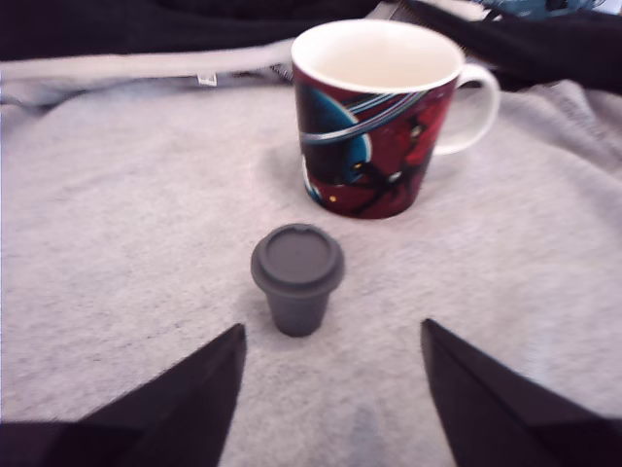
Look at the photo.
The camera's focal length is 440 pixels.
I'd like the distance from the camera to the red coffee cup at (374, 117). Roughly is fine. Spell it out. -> eight inches
I need to know: is pixel (222, 440) over 10 inches from the camera? Return a boolean. -> false
Depth ordering question: pixel (153, 390) in front of pixel (85, 453) relative to the camera? Return a boolean. -> false
Depth reading at pixel (450, 373)? Roughly is fine. Spell it out. -> four inches
Is pixel (182, 371) out past 9 inches from the camera? Return a boolean. -> false
